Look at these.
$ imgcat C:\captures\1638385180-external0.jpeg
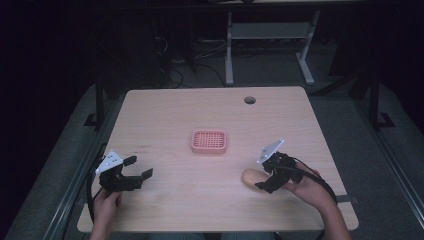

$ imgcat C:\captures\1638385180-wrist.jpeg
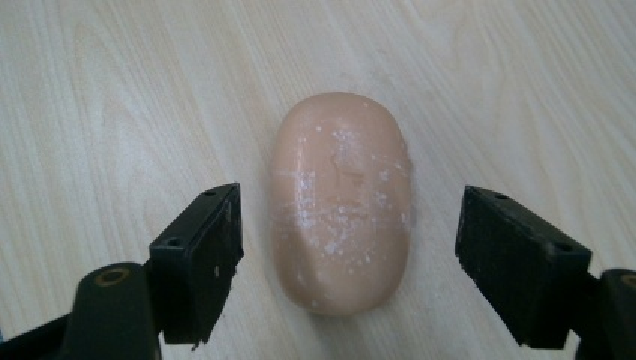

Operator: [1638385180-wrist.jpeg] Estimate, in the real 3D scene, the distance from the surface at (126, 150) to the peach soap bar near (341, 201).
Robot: 103 millimeters
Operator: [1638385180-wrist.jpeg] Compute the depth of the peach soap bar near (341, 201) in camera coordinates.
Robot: 124 millimeters
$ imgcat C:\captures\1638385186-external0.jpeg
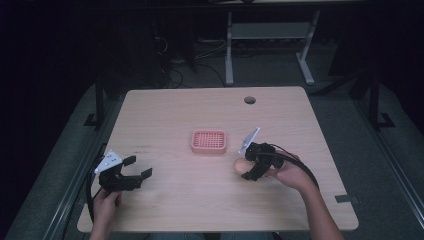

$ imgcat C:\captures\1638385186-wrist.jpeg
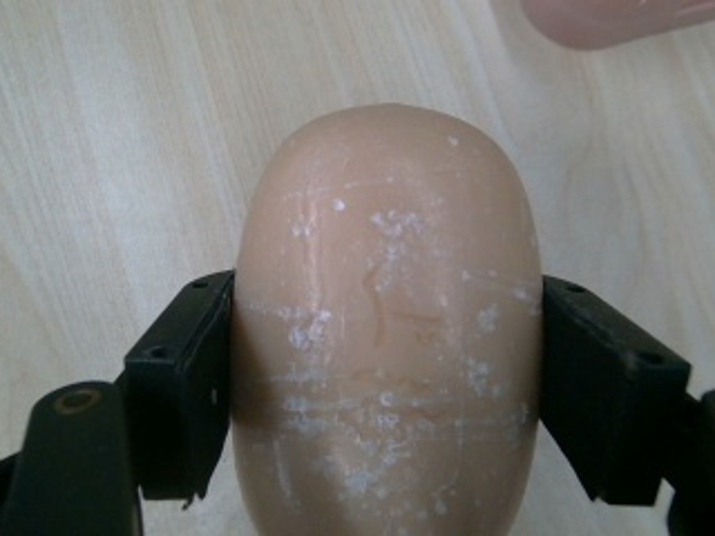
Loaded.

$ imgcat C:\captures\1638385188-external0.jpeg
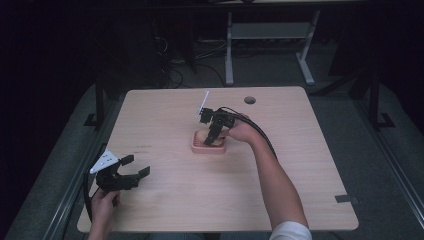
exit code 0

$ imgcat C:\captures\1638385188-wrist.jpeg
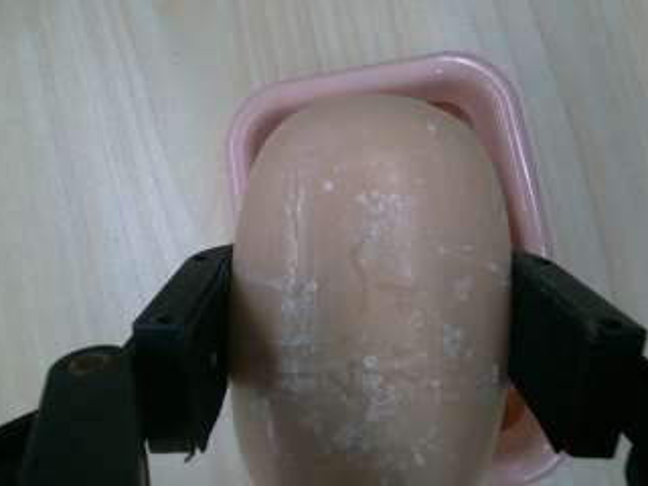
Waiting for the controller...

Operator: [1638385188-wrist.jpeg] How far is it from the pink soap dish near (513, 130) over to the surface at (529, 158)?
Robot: 9 millimeters
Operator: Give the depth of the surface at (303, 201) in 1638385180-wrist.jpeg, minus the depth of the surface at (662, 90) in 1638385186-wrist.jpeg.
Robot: -31 millimeters
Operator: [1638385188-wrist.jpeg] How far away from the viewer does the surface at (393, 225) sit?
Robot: 69 millimeters
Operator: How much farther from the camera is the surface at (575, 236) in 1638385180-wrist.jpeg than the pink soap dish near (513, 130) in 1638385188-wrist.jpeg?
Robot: 30 millimeters
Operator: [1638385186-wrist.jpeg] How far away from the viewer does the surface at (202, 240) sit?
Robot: 143 millimeters
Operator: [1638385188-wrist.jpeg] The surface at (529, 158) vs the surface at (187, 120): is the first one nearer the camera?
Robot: Yes
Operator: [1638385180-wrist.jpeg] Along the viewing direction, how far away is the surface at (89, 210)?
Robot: 144 millimeters
